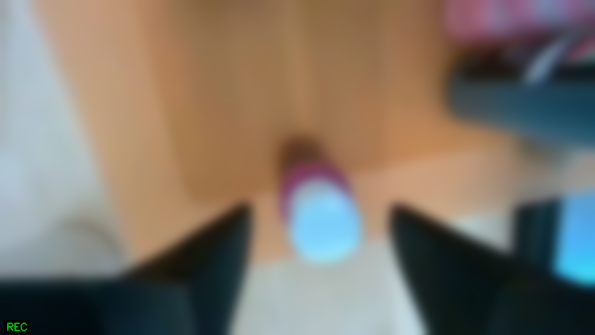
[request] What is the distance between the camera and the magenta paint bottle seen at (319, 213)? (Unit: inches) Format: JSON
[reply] {"result_in": 4.2}
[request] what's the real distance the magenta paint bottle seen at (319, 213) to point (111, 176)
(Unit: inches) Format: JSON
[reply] {"result_in": 6.3}
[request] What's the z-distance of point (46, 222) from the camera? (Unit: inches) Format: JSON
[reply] {"result_in": 8.1}
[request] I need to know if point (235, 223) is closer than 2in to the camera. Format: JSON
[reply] {"result": false}
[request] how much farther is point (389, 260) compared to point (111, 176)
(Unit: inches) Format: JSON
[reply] {"result_in": 1.4}
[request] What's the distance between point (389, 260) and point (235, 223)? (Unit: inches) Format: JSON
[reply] {"result_in": 7.2}
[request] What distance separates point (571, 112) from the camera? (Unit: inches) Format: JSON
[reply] {"result_in": 4.6}
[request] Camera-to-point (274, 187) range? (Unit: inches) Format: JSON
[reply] {"result_in": 8.3}
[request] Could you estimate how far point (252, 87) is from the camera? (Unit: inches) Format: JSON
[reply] {"result_in": 7.6}
